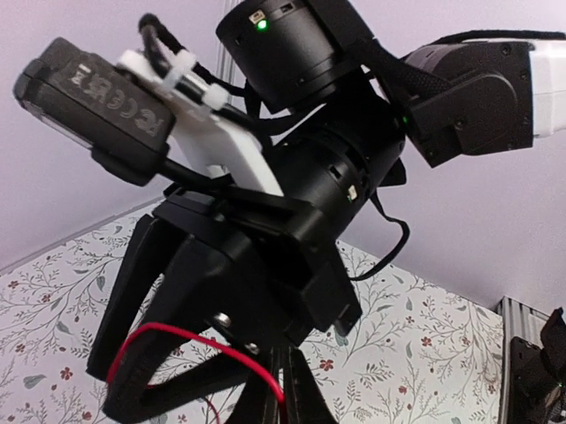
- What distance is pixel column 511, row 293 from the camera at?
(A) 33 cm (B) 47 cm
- (B)
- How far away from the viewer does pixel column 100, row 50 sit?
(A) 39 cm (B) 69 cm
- (A)
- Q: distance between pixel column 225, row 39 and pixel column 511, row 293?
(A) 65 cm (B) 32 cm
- (A)
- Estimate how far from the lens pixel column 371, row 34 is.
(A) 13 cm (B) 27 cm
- (A)
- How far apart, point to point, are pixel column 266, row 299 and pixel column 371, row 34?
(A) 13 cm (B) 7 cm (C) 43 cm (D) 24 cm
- (A)
